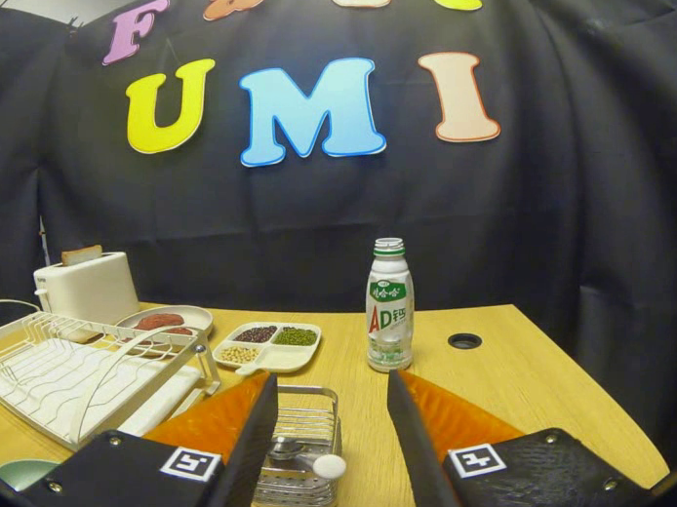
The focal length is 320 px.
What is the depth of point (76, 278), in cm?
43.7
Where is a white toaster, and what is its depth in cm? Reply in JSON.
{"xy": [87, 291], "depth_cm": 46.3}
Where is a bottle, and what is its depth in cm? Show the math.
Location: (390, 286)
Endpoints: (366, 305), (414, 305)
Size in pixels = 414 − 366 = 48 px
Real size ≈ 5.9 cm
Distance from the camera = focal length × real size ÷ size in pixels = 320 × 5.9 ÷ 48 = 39.3 cm
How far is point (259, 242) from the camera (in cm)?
73.3
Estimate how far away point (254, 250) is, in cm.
73.7
